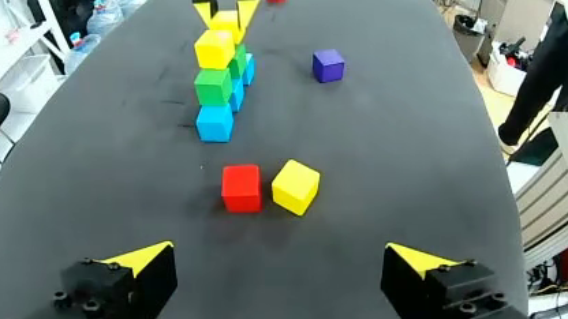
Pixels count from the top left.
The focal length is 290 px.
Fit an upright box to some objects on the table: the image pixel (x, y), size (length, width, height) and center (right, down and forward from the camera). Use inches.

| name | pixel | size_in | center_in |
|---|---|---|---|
| red cube | [240, 190] | [1.3, 1.2, 1.1] | [-1.4, 1.1, 10.0] |
| blue cube | [215, 123] | [1.3, 0.9, 1.2] | [-2.8, -1.3, 11.7] |

